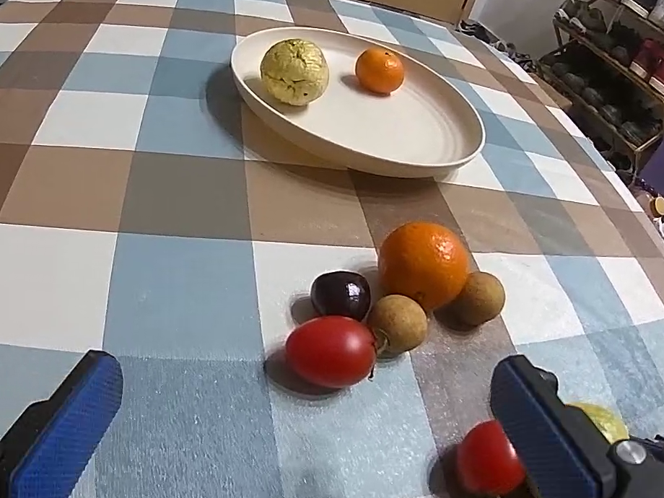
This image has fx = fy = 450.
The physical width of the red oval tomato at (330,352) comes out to 4.0 cm.
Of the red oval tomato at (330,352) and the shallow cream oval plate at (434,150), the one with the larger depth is the shallow cream oval plate.
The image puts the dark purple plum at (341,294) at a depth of 21.2 cm.
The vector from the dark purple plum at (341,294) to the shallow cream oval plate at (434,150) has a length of 20.5 cm.
